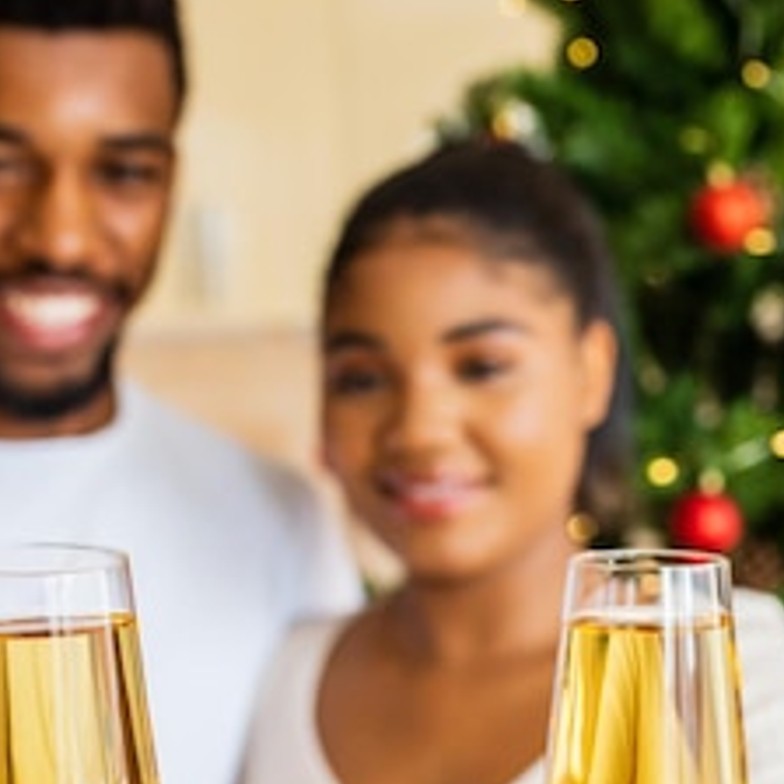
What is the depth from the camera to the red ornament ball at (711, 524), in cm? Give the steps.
Edges: (670, 523), (744, 523)
True size across the line of sight: about 5.9 cm
Apparent size = 744 - 670 = 74 px
Focal length: about 1950 px
Distance = focal length * true size / apparent size = 1950 * 5.9 / 74 = 155.5 cm
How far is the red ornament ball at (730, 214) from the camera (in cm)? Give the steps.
Edges: (690, 214), (769, 214)
True size across the line of sight: about 6.2 cm
Apparent size = 769 - 690 = 79 px
Distance = focal length * true size / apparent size = 1950 * 6.2 / 79 = 153.0 cm
